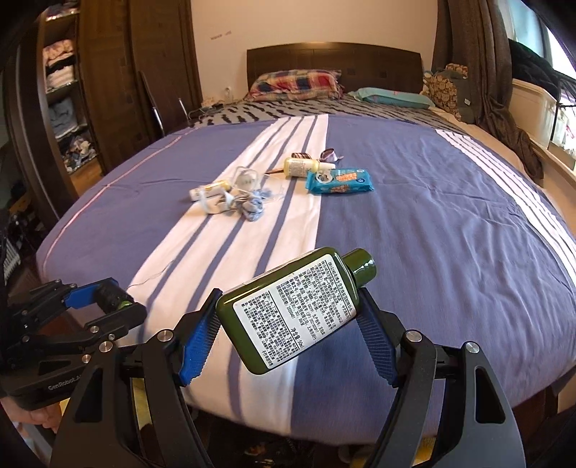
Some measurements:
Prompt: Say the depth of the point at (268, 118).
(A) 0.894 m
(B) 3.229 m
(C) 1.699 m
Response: A

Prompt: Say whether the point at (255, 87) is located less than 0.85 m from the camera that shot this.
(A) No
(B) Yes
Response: A

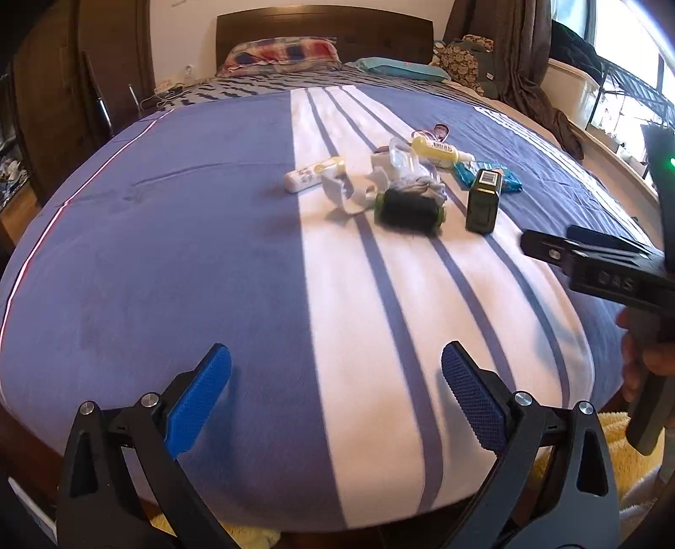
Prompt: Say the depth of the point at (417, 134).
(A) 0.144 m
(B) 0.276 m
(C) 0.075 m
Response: B

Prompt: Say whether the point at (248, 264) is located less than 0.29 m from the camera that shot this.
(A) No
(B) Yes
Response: B

